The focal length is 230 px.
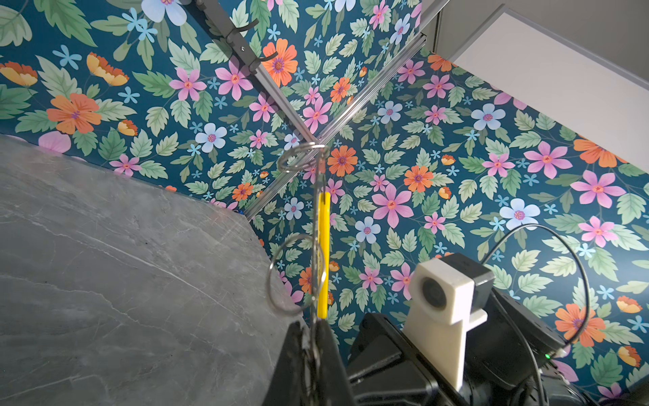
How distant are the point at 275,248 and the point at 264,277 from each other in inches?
7.72

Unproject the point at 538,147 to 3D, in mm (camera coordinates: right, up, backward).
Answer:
(652, 157, -650)

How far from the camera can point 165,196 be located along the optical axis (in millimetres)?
604

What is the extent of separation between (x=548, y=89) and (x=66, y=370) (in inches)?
46.77

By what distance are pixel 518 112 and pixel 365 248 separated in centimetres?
60.8

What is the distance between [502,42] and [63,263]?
123.9cm

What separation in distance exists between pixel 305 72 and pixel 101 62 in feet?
1.534

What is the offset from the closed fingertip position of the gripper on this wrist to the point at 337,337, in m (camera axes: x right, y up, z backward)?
(0.088, -0.359, -0.659)

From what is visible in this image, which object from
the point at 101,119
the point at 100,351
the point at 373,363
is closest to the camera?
the point at 373,363

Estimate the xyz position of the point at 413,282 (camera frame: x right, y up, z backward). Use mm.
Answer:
(77, -54, -170)

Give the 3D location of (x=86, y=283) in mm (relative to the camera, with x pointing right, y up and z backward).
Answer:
(-324, -105, -327)

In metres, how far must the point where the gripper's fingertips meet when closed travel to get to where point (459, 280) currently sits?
0.109

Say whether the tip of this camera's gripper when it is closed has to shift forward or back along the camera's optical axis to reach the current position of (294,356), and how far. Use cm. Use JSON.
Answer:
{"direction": "back", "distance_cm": 2.3}

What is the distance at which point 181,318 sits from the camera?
0.406m

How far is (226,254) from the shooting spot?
645mm

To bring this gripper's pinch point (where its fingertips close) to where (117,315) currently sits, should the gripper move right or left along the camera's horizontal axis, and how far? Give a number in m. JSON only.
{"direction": "left", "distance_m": 0.282}

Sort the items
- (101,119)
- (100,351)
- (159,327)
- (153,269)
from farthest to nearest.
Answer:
(101,119), (153,269), (159,327), (100,351)

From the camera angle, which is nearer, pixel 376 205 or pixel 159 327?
pixel 159 327

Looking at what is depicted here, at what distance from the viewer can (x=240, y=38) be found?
487 millimetres

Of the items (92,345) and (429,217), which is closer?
(92,345)

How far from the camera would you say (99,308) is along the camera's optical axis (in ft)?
1.048

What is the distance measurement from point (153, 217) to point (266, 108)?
41.3cm

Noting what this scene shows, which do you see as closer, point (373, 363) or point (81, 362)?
point (373, 363)

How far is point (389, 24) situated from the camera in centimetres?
73.7

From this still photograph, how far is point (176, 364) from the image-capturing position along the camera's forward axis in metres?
0.349

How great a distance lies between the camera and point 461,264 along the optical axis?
6.37 inches

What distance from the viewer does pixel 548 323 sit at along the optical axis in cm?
56.8
